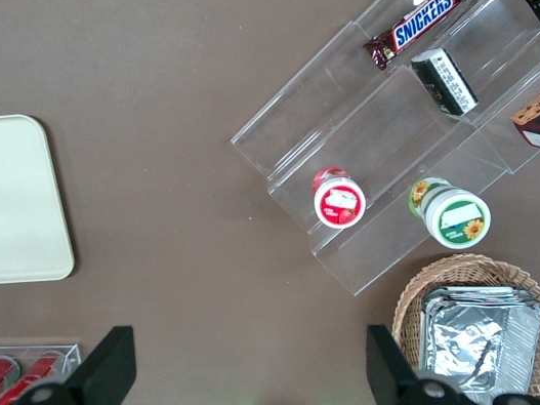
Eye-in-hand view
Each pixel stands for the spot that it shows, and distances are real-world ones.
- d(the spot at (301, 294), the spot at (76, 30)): 50.6 centimetres
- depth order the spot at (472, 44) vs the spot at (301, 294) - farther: the spot at (301, 294)
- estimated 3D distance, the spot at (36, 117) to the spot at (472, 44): 61.6 centimetres
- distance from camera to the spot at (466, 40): 52.8 centimetres
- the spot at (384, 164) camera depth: 58.8 centimetres
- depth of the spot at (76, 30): 55.6 centimetres
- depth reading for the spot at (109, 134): 59.7 centimetres
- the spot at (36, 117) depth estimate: 59.5 centimetres
